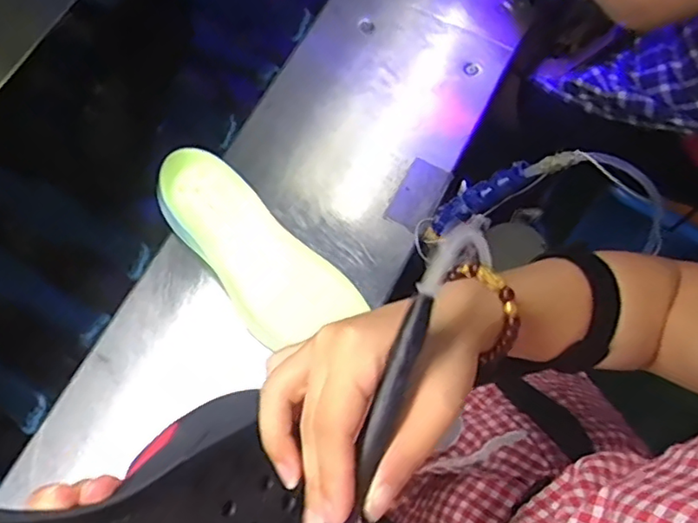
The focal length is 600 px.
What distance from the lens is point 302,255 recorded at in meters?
0.610

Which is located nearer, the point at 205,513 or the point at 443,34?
the point at 205,513

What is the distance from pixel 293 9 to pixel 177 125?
227mm

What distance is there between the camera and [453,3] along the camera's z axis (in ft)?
2.549

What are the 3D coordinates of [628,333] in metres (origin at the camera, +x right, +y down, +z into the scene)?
(0.166, 0.043, 0.364)

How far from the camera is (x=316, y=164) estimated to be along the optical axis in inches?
26.50

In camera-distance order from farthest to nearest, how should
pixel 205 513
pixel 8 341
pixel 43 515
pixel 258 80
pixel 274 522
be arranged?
pixel 258 80, pixel 8 341, pixel 274 522, pixel 205 513, pixel 43 515

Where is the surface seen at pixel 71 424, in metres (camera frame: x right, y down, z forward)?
(-0.266, 0.156, 0.566)

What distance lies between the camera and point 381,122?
0.710m

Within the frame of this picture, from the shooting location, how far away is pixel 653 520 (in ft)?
0.875

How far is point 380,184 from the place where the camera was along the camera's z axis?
26.76 inches

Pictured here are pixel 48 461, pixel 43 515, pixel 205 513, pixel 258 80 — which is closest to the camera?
pixel 43 515

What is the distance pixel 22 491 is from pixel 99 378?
0.118 metres

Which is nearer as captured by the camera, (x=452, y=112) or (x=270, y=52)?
(x=452, y=112)

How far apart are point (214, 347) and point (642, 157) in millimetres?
656

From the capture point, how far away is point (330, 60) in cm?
72.9

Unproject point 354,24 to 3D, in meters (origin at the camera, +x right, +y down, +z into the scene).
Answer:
(0.006, -0.303, 0.768)

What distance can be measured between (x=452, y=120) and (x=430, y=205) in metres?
0.116

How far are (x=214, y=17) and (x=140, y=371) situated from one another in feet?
1.680

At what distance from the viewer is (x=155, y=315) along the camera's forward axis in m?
0.610

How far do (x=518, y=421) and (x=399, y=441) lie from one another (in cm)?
27.9

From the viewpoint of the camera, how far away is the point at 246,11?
83.4 centimetres

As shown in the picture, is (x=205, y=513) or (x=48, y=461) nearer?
(x=205, y=513)
